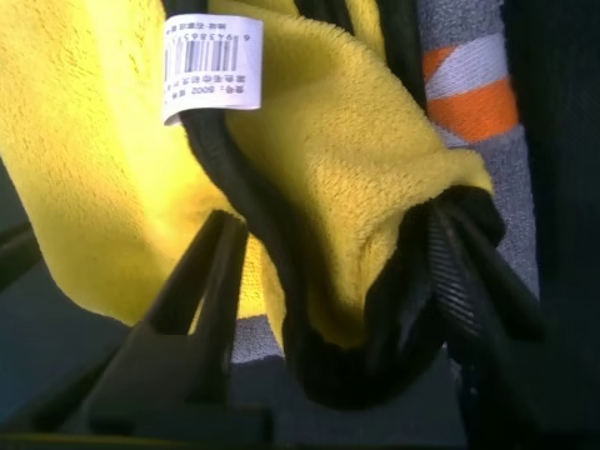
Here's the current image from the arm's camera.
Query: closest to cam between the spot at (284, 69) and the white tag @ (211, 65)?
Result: The white tag @ (211, 65)
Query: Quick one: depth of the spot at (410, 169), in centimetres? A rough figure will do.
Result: About 9 centimetres
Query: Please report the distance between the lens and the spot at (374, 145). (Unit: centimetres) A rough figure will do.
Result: About 10 centimetres
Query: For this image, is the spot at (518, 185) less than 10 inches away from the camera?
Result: Yes
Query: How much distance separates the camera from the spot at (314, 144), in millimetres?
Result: About 98 millimetres
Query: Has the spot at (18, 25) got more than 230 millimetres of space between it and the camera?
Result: No
